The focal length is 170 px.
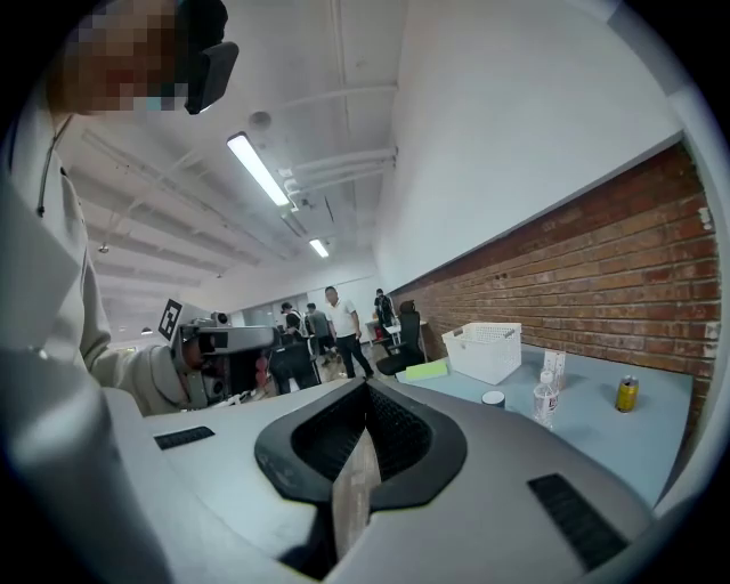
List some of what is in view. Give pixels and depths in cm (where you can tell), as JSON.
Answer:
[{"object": "bottle", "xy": [545, 399]}, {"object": "white basket", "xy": [485, 349], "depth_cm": 61.9}, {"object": "blue table", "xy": [650, 439]}]

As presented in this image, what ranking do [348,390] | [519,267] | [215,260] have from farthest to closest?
[215,260] > [519,267] > [348,390]

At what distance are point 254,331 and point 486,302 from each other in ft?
4.657

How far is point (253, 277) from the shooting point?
4.934 meters

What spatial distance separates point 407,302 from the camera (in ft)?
7.244

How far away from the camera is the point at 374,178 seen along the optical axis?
2385 millimetres

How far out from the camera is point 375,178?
2.390 meters

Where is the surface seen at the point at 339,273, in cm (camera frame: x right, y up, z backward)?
(-82.2, 66.3, -526.9)

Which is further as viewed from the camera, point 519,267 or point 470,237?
point 470,237

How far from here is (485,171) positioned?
671 millimetres

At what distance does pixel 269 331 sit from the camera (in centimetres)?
18.5

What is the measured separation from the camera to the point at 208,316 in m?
0.207

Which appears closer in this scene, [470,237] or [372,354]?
[470,237]

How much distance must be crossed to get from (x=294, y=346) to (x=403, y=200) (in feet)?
6.913

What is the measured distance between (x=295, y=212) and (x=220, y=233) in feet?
7.196

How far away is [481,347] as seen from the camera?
63.5 cm

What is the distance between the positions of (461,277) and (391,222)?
5.446ft

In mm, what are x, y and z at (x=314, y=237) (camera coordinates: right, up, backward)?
(-1046, 1152, -3315)
